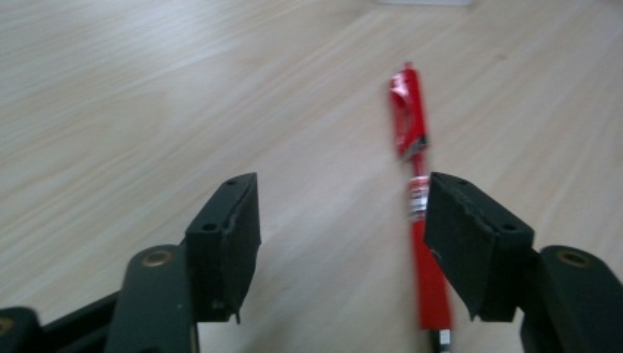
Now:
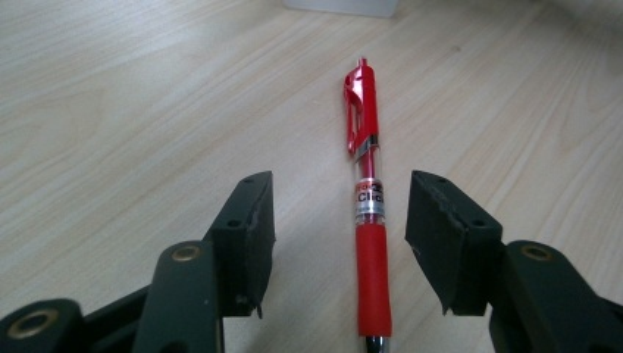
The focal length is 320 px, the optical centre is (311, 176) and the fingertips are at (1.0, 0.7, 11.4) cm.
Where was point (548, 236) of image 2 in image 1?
[607, 246]
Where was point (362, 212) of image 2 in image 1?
[415, 209]
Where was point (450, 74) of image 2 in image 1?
[498, 80]
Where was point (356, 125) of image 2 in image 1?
[404, 127]
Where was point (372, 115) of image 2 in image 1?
[418, 118]
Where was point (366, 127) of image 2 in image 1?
[414, 129]
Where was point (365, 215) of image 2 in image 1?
[418, 212]
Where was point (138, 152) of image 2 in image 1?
[199, 151]
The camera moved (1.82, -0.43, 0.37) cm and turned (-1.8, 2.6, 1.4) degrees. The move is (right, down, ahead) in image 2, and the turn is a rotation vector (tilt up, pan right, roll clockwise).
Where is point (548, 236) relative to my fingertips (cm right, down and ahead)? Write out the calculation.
In image 1: (607, 246)
Lens distortion: small
With the camera's turn undone = (607, 246) rotated by (1.8, -2.6, -1.4) degrees = (581, 226)
Disparity in x = 581 - 548 = 33 px
Pixels from centre = 581 - 311 = 270 px
Depth = (focal length * move right - pixels from centre * move ahead) / disparity = (320 * 1.82 - 270 * 0.37) / 33 = (582.4 - 99.9) / 33 = 482.5 / 33 = 14.6 cm
Right of the camera = (x - centre x) * depth / focal length = (548 - 311) * 14.6 / 320 = 10.8 cm
Down from the camera = (y - centre y) * depth / focal length = (236 - 176) * 14.6 / 320 = 2.7 cm
Offset = (right, down, depth) - fingertips = (10.8, 2.7, 14.6) - (1.0, 0.7, 11.4) = (9.8, 2.0, 3.2) cm
Between the fingers? no
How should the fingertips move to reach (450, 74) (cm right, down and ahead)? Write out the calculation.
In image 1: (498, 80)
Lens distortion: small
With the camera's turn undone = (498, 80) rotated by (1.8, -2.6, -1.4) degrees = (478, 67)
Disparity in x = 478 - 450 = 28 px
Pixels from centre = 478 - 311 = 167 px
Depth = (focal length * move right - pixels from centre * move ahead) / disparity = (320 * 1.82 - 167 * 0.37) / 28 = (582.4 - 61.79) / 28 = 520.61 / 28 = 18.6 cm
Right of the camera = (x - centre x) * depth / focal length = (450 - 311) * 18.6 / 320 = 8.1 cm
Down from the camera = (y - centre y) * depth / focal length = (74 - 176) * 18.6 / 320 = -5.9 cm
Offset = (right, down, depth) - fingertips = (8.1, -5.9, 18.6) - (1.0, 0.7, 11.4) = (7.1, -6.6, 7.2) cm
Between the fingers? no
